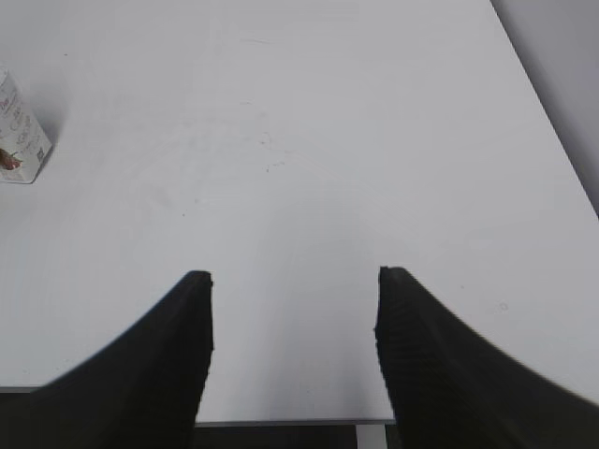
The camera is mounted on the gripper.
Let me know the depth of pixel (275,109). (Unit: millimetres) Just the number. 512
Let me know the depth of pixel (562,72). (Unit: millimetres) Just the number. 522
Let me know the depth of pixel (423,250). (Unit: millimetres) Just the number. 408
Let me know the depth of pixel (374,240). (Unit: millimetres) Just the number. 413
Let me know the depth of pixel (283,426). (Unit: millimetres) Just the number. 325
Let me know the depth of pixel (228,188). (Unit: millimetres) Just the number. 443
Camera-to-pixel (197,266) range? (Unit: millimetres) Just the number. 392
